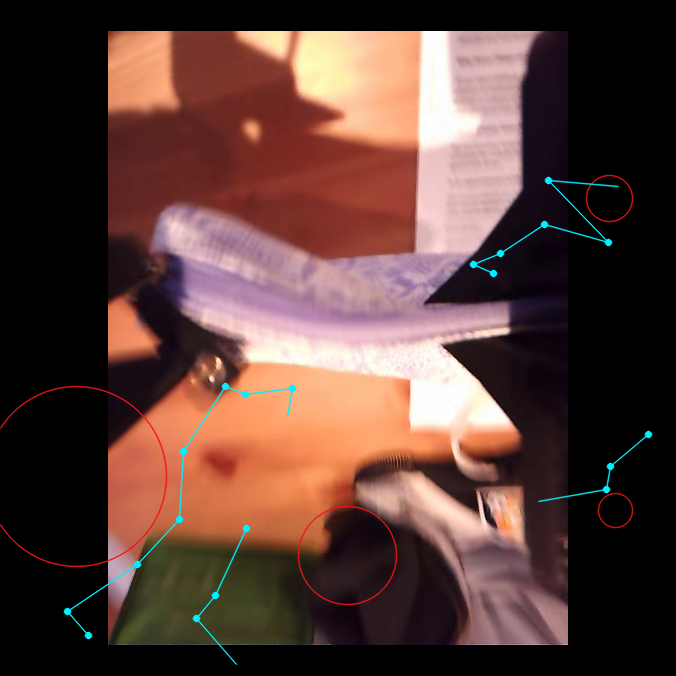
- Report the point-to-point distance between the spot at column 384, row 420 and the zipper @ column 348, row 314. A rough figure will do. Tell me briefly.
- About 255 mm.
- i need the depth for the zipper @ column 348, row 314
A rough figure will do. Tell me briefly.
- Maybe 94 mm.
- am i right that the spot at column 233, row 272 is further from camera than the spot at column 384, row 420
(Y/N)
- N
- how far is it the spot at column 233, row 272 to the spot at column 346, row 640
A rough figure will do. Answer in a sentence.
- It comes to 359 mm.
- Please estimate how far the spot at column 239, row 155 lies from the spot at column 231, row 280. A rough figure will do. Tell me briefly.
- Roughly 158 mm in a straight line.
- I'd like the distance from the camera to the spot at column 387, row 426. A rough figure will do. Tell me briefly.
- Somewhere near 340 mm.
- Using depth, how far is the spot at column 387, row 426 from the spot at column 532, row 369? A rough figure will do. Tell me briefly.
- Roughly 277 mm.
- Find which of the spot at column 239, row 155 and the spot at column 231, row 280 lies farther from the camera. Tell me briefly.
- The spot at column 239, row 155, by depth.
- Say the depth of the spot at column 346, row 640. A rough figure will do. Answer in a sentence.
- The depth is 348 mm.
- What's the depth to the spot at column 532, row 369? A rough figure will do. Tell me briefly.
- Roughly 71 mm.
